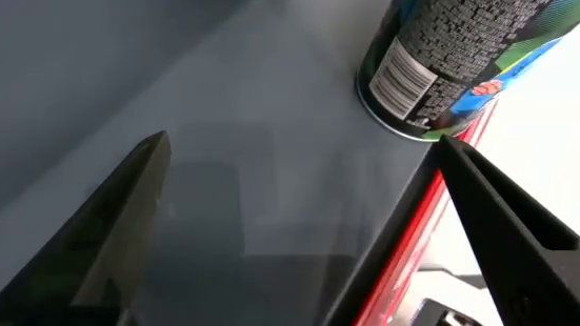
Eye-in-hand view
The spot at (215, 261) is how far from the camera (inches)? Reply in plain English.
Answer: The spot at (215, 261) has a depth from the camera of 5.5 inches.
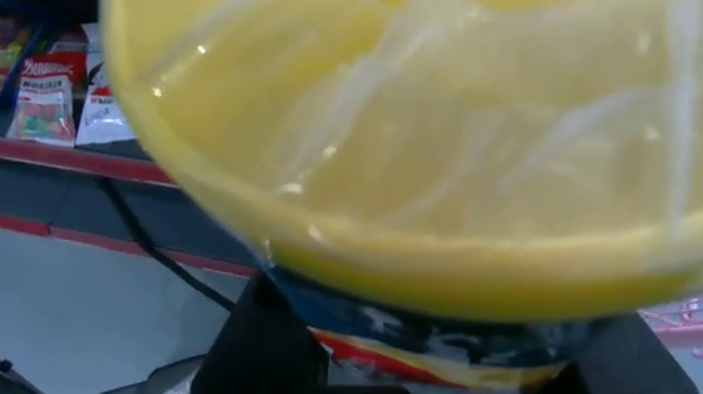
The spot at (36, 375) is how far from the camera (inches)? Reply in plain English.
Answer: The spot at (36, 375) has a depth from the camera of 46.4 inches.
